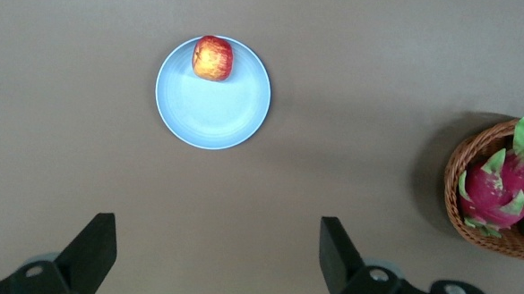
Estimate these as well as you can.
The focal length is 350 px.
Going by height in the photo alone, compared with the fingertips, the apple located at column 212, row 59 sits higher.
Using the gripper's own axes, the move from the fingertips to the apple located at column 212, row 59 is 3.4 cm left, 10.2 cm up and 40.7 cm forward.
